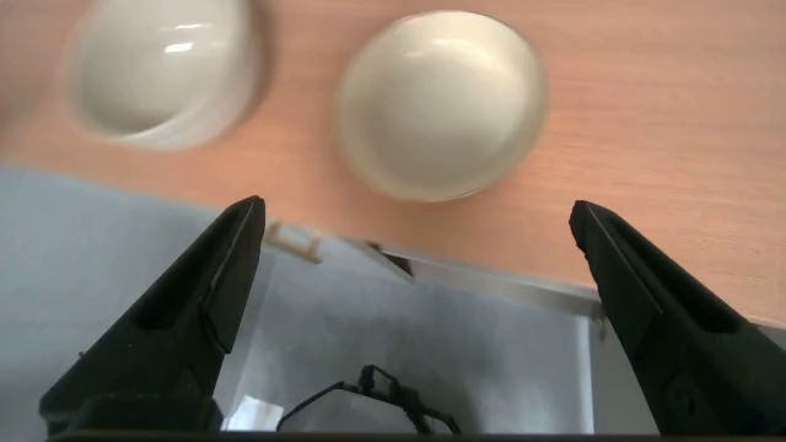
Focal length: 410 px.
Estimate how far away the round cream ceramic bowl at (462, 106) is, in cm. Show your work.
True size ≈ 15.2 cm
Edge pixels: (338, 106), (547, 106)
Apparent size = 547 - 338 = 209 px
Distance = focal length × true size / apparent size = 410 × 15.2 / 209 = 29.8 cm
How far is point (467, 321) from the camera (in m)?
0.999
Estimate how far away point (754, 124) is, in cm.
25.5
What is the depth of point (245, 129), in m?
0.325
